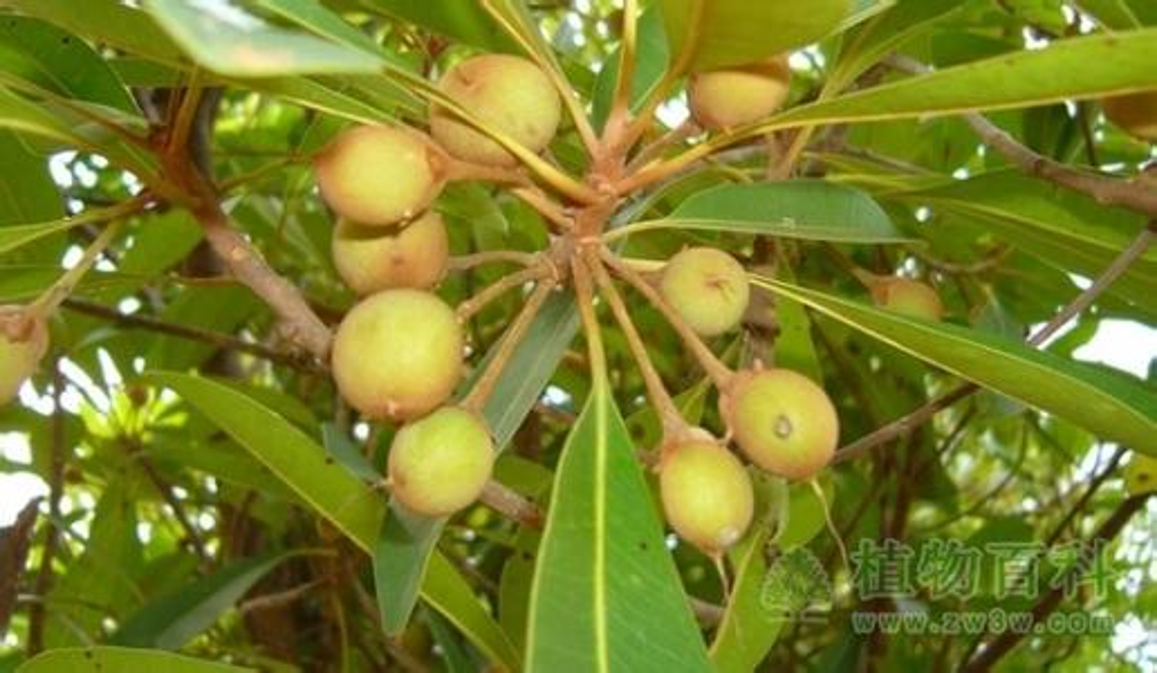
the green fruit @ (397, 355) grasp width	2.6 centimeters.
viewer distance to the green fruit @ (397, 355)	47.1 centimeters.
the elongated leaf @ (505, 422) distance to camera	53.0 centimeters.
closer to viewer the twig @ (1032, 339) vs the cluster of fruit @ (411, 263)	The cluster of fruit.
